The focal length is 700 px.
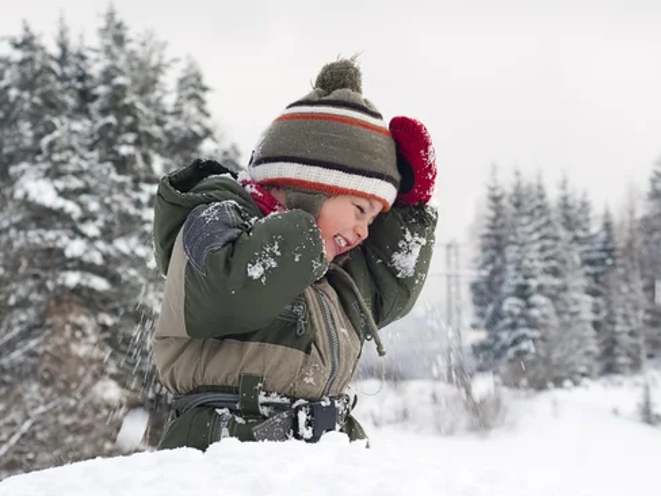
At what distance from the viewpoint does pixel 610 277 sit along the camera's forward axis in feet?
121

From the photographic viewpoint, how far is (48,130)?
64.2 feet

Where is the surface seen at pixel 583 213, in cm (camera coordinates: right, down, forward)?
(1473, -201, 4019)

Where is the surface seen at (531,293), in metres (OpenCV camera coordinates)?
(9.55, 2.16, 32.76)

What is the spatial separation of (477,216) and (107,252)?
3348 centimetres

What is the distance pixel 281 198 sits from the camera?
7.26 ft

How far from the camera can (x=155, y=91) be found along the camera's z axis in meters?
22.1

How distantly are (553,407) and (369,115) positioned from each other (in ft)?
85.9

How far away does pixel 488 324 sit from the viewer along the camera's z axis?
112 ft

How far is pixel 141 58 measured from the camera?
2241cm

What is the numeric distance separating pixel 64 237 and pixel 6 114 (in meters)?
6.55

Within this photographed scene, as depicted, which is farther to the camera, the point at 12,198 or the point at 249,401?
the point at 12,198

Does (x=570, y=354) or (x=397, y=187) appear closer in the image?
(x=397, y=187)

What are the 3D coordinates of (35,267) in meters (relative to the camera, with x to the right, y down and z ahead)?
(-7.02, 0.47, 16.95)

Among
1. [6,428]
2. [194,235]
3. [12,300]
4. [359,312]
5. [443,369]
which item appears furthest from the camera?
[12,300]

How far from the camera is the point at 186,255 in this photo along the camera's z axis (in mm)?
1898

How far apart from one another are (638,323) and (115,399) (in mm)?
28908

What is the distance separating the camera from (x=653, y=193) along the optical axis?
3893cm

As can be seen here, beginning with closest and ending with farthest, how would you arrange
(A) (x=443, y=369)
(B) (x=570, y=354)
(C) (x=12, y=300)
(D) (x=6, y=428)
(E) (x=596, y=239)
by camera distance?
1. (A) (x=443, y=369)
2. (D) (x=6, y=428)
3. (C) (x=12, y=300)
4. (B) (x=570, y=354)
5. (E) (x=596, y=239)

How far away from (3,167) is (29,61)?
10.5ft

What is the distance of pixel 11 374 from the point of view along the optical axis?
15.2m

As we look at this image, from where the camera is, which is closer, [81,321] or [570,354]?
[81,321]

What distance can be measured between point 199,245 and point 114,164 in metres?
19.1
